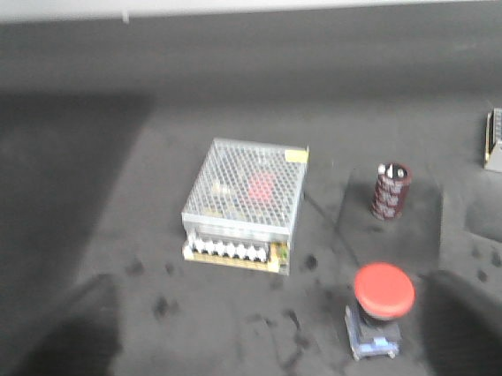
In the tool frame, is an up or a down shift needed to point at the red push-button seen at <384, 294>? down
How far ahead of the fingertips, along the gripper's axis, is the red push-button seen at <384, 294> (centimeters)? ~13.7cm
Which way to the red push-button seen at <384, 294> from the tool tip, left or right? right
